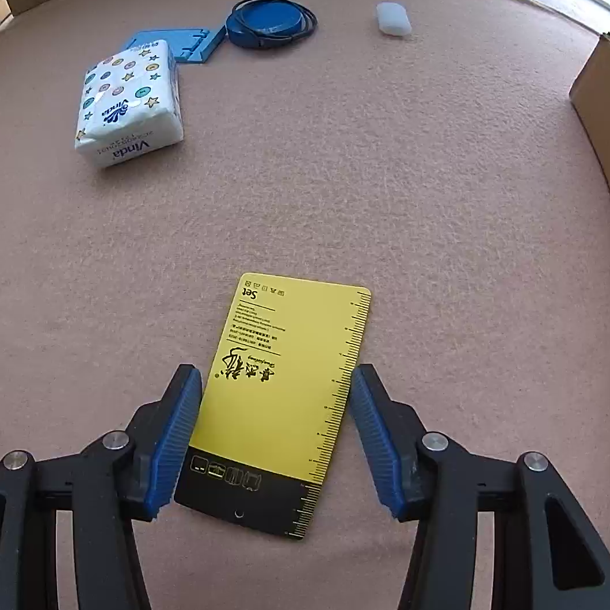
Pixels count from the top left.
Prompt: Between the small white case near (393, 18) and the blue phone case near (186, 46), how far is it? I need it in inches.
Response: It comes to 5.5 in.

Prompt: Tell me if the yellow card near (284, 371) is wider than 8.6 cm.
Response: nope

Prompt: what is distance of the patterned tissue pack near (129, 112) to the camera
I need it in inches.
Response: Estimated at 5.7 in.

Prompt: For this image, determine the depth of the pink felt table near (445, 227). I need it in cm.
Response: I'd say 14.1 cm.

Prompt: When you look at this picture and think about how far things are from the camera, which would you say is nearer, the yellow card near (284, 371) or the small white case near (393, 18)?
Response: Going with the yellow card.

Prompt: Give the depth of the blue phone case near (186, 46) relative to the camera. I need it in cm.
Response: The camera is 19.3 cm from the blue phone case near (186, 46).

